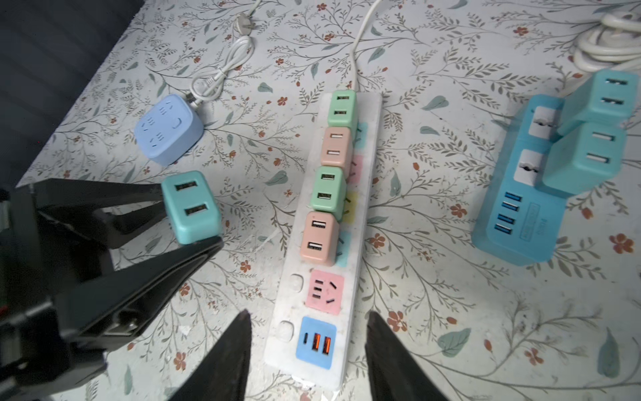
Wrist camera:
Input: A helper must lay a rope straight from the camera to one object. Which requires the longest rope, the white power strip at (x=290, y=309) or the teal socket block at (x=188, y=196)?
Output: the white power strip
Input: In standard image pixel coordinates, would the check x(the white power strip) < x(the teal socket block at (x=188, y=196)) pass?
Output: no
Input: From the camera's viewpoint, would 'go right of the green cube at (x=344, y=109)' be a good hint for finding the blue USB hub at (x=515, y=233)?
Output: yes
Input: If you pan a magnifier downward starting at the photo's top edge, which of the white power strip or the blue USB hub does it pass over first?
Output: the blue USB hub
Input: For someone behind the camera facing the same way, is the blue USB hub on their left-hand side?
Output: no
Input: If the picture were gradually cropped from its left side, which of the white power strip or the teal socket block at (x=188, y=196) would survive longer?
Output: the white power strip
